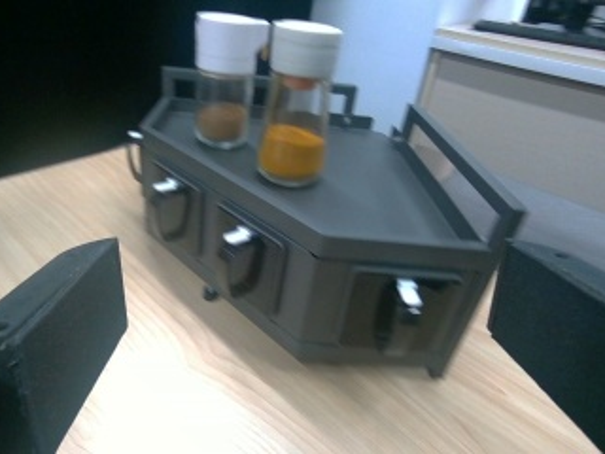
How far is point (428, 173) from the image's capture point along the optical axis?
0.43 m

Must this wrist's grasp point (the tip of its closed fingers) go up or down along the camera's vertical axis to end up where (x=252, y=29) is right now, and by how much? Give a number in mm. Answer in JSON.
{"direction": "up", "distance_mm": 211}

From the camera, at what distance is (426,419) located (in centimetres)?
35.8

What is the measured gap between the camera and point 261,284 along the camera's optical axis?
362mm

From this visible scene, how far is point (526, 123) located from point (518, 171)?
16.8cm

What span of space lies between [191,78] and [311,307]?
0.37m

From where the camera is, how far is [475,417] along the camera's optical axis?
1.203 ft

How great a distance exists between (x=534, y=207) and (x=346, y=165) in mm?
1115

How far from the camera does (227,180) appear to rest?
0.35m

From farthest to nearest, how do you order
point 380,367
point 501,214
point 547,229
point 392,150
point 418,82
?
1. point 418,82
2. point 547,229
3. point 392,150
4. point 380,367
5. point 501,214

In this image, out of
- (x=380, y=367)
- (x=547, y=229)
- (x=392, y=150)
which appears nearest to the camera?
(x=380, y=367)

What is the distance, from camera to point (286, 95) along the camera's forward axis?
0.37 meters

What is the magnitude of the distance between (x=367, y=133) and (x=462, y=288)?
30.5 cm

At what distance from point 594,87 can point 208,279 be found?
4.484 feet

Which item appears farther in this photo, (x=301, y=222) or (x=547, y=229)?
(x=547, y=229)

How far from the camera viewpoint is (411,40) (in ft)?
5.47

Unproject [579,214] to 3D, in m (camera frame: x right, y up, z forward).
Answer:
(0.858, 0.038, 1.346)

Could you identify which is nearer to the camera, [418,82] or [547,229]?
[547,229]

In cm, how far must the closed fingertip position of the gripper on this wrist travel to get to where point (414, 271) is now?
22.1

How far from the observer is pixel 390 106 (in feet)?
6.05

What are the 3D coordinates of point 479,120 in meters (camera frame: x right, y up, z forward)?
(0.655, 0.399, 1.589)

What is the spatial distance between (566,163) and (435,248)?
136.7cm

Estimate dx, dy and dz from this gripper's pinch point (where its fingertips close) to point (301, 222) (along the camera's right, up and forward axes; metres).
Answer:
(-0.001, 0.010, 0.195)

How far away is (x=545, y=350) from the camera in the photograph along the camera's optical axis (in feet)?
0.28

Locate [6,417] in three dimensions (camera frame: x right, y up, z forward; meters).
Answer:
(-0.044, -0.029, 0.058)

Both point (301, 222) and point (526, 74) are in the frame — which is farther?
point (526, 74)

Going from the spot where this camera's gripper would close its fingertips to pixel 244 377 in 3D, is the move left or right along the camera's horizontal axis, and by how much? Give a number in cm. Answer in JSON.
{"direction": "left", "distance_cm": 5.2}
